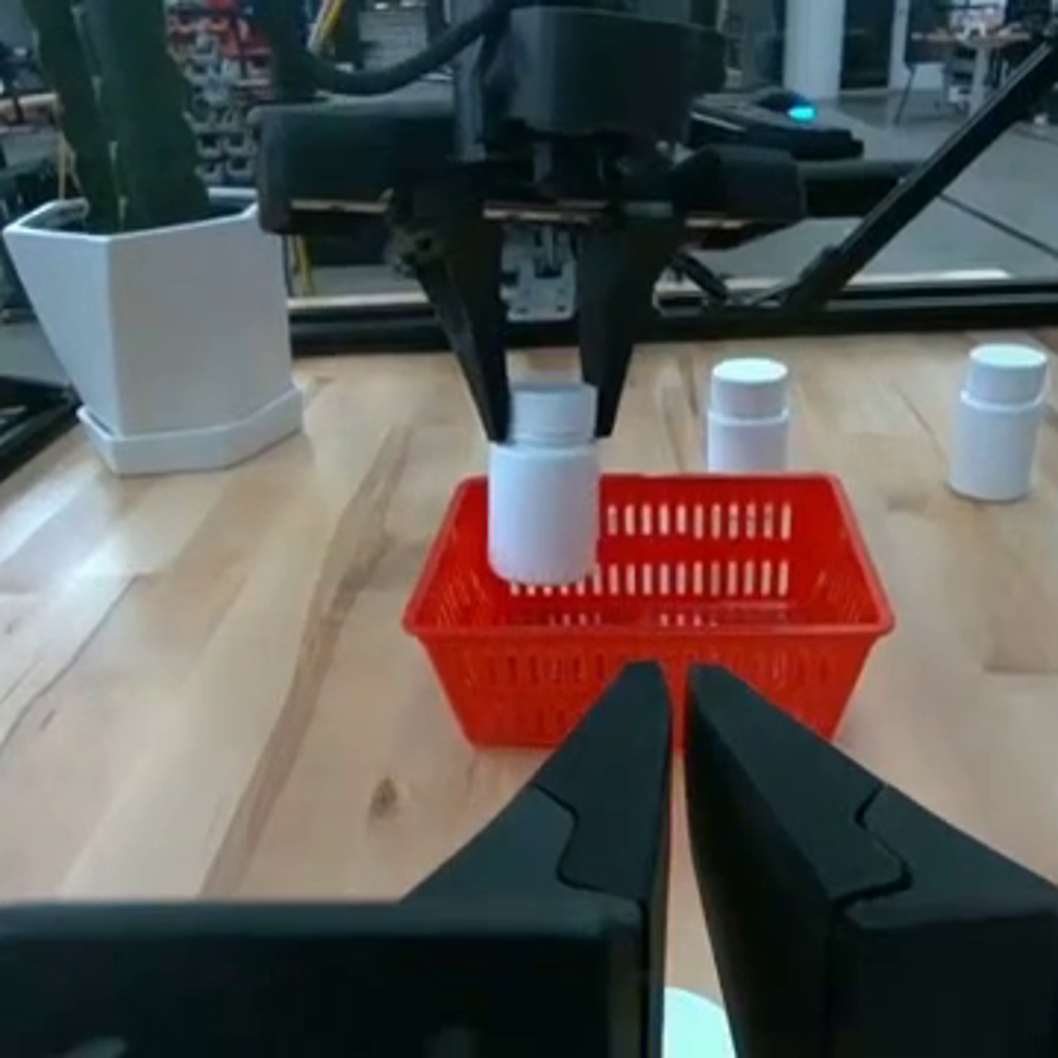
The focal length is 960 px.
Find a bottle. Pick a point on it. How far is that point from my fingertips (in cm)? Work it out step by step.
Where the fingertips would meet: pixel (678, 705), depth ≈ 11.0 cm
Bottle: pixel (545, 468), depth ≈ 33.1 cm
Ahead = object depth - fingertip depth = 33.1 - 11.0 = 22.1 cm
Right of the fingertips ≈ -2.6 cm
Down from the fingertips ≈ -4.3 cm
Straight-line distance = √(ahead² + right² + down²) = √(22.1² + (-2.6)² + (-4.3)²) = 22.7 cm
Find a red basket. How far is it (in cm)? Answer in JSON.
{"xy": [736, 586], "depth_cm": 40.3}
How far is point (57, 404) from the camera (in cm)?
61.2
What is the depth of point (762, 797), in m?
0.07
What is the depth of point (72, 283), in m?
0.50
